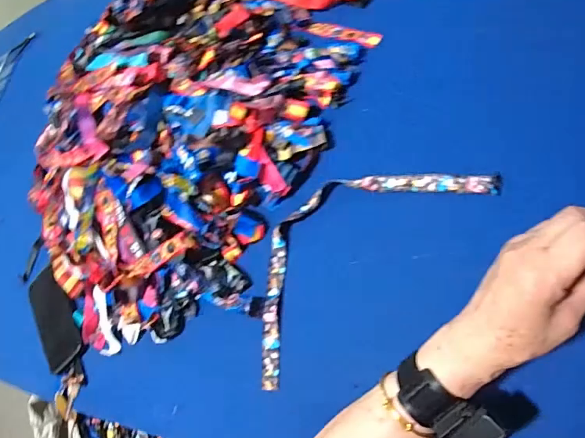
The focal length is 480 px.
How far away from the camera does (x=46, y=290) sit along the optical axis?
0.651m

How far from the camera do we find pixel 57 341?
610mm

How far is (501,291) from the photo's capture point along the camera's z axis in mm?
294

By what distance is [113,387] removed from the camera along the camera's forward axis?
55.8 centimetres

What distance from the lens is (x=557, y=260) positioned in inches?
10.56

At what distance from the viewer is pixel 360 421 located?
341 millimetres

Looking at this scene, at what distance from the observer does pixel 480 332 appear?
0.999 ft
